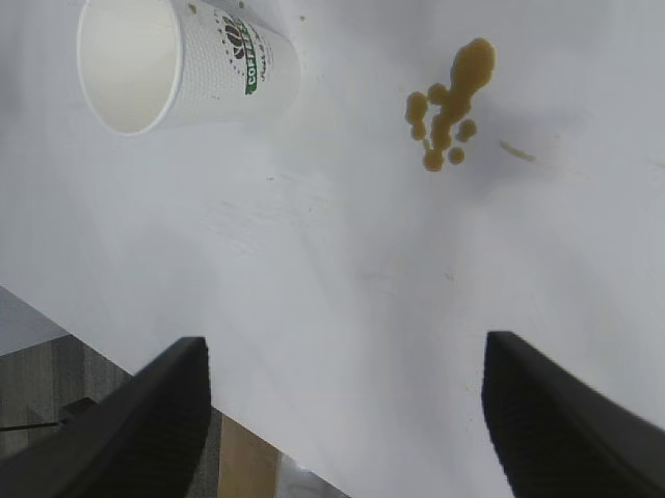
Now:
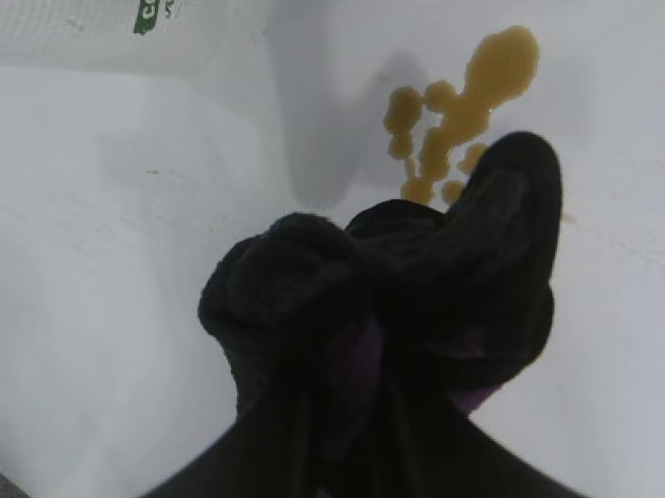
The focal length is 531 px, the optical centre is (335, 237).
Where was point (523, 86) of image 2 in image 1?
[488, 76]
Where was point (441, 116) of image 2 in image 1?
[440, 107]
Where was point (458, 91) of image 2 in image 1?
[448, 88]
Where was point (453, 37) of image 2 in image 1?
[439, 54]
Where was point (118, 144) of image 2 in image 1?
[248, 165]
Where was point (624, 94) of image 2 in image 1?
[553, 69]
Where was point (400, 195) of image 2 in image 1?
[422, 164]
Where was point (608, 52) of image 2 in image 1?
[538, 43]
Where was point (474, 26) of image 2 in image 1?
[451, 44]
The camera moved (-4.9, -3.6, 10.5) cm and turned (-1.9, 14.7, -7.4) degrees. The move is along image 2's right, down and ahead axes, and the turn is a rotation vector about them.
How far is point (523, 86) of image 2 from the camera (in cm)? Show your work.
Same point in image 1: (488, 76)
Lens distortion: small
With the camera's turn undone = (488, 76) rotated by (1.9, -14.7, 7.4) degrees = (369, 76)
Parallax in x = 369 - 523 = -154 px
Pixels from centre = 369 - 335 = 34 px
Depth = (focal length * move right - pixels from centre * move ahead) / parallax = (531 * (-4.9) - 34 * 10.5) / (-154) = (-2601.9 - 357) / (-154) = -2958.9 / (-154) = 19.2 cm
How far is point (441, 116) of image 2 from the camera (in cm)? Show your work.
Same point in image 1: (440, 107)
Lens distortion: small
With the camera's turn undone = (440, 107) rotated by (1.9, -14.7, 7.4) degrees = (320, 97)
Parallax in x = 320 - 441 = -121 px
Pixels from centre = 320 - 335 = -15 px
Depth = (focal length * move right - pixels from centre * move ahead) / parallax = (531 * (-4.9) - (-15) * 10.5) / (-121) = (-2601.9 - (-157.5)) / (-121) = -2444.4 / (-121) = 20.2 cm
